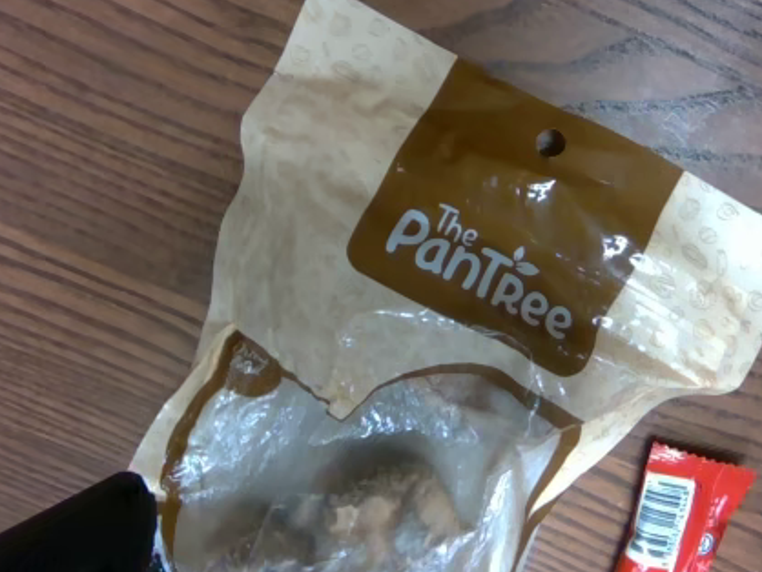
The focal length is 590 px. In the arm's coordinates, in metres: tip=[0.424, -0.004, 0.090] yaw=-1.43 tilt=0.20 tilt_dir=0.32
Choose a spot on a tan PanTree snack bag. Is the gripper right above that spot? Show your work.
Tan PanTree snack bag: at (493, 281)
Going straight down, the gripper lands at: (460, 360)
Error right in the image: about 0.008 m
Error up in the image: about 0.022 m
Image right, in the arm's axes = (cos(yaw), sin(yaw)) = (cos(-1.43), sin(-1.43)) = (0.140, -0.990)
Image up, in the arm's axes = (-sin(yaw), cos(yaw)) = (0.990, 0.140)
Move = error right * image right + error up * image up = 0.008 * (0.140, -0.990) + 0.022 * (0.990, 0.140) = (0.023, -0.005) m
New position = tip + move = (0.424, -0.004) + (0.023, -0.005) = (0.447, -0.009) m
Length of the move = sqrt(0.023^2 + (-0.005)^2) = 0.024 m
Lined up (within 0.02 m)? 0.024 >= 0.02, so no
